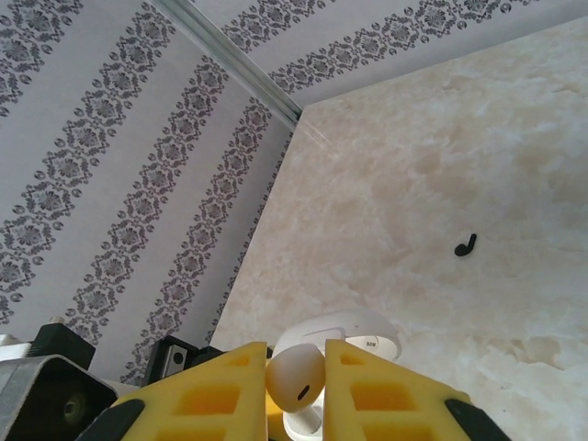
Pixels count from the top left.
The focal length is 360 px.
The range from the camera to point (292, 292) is 23.4 in.
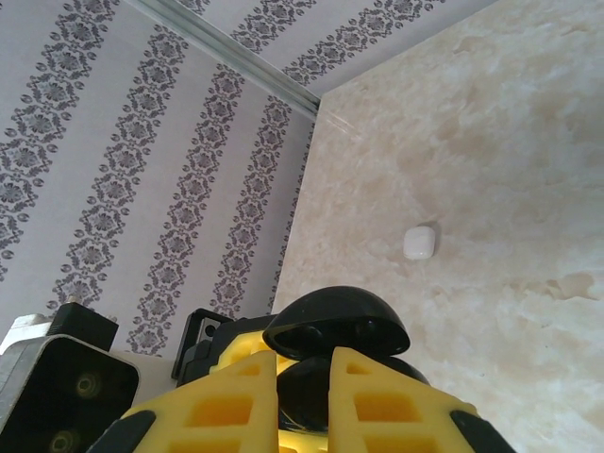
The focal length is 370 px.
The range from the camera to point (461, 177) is 19.7 in.
